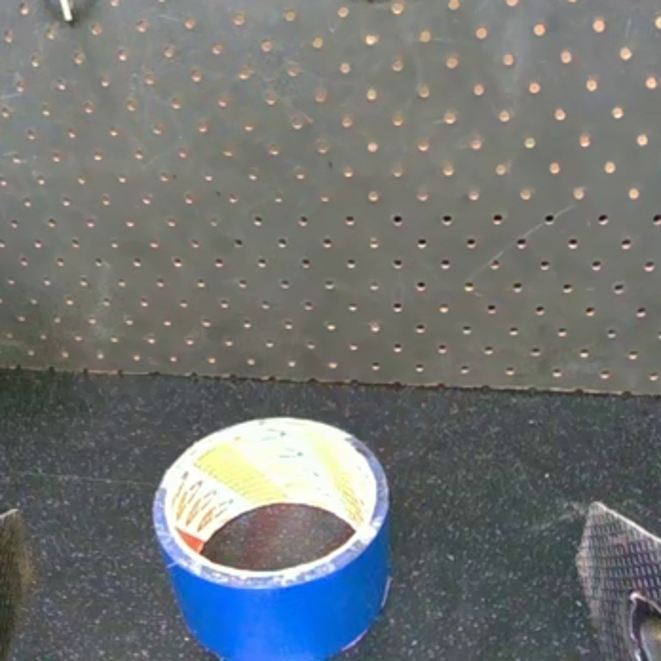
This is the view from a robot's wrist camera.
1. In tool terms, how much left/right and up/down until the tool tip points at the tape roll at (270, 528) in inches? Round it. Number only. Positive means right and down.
[-1, +6]
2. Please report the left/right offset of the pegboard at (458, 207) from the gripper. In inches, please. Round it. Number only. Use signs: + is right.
+3
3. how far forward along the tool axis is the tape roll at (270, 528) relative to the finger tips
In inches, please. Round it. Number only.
5
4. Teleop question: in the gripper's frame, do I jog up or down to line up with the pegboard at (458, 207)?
down
